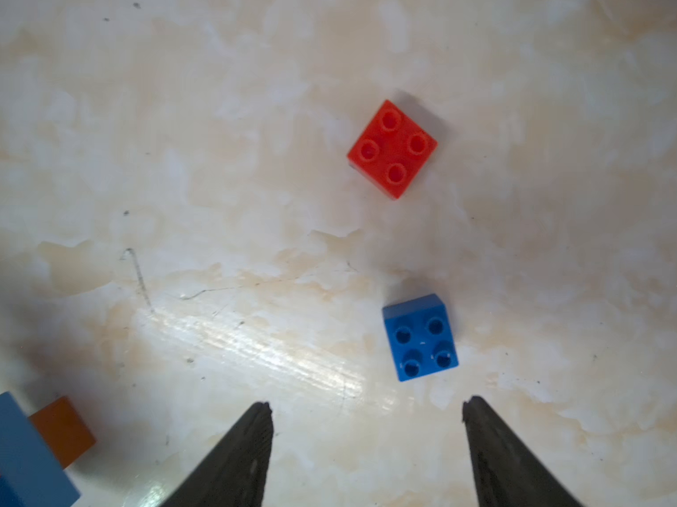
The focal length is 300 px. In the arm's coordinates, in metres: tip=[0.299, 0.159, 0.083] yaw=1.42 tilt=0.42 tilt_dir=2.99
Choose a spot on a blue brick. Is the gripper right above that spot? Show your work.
Blue brick: at (420, 337)
Spot straight below the gripper: (370, 339)
Offset right in the image ≈ 0.025 m
Offset up in the image ≈ 0.007 m
Image right, in the arm's axes = (cos(yaw), sin(yaw)) = (cos(1.42), sin(1.42)) = (0.150, 0.989)
Image up, in the arm's axes = (-sin(yaw), cos(yaw)) = (-0.989, 0.150)
Move = offset right × image right + offset up × image up = 0.025 × (0.150, 0.989) + 0.007 × (-0.989, 0.150) = (-0.003, 0.026) m
Target = tip + move = (0.299, 0.159) + (-0.003, 0.026) = (0.296, 0.185) m
Length of the move = √((-0.003)² + 0.026²) = 0.026 m
Lined up (within 0.02 m)? 0.026 ≥ 0.02, so no
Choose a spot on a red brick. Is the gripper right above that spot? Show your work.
Red brick: at (393, 148)
Spot straight below the gripper: (370, 339)
Offset right in the image ≈ 0.010 m
Offset up in the image ≈ 0.095 m
Image right, in the arm's axes = (cos(yaw), sin(yaw)) = (cos(1.42), sin(1.42)) = (0.150, 0.989)
Image up, in the arm's axes = (-sin(yaw), cos(yaw)) = (-0.989, 0.150)
Move = offset right × image right + offset up × image up = 0.010 × (0.150, 0.989) + 0.095 × (-0.989, 0.150) = (-0.092, 0.024) m
Target = tip + move = (0.299, 0.159) + (-0.092, 0.024) = (0.207, 0.183) m
Length of the move = √((-0.092)² + 0.024²) = 0.095 m
Lined up (within 0.02 m)? 0.095 ≥ 0.02, so no
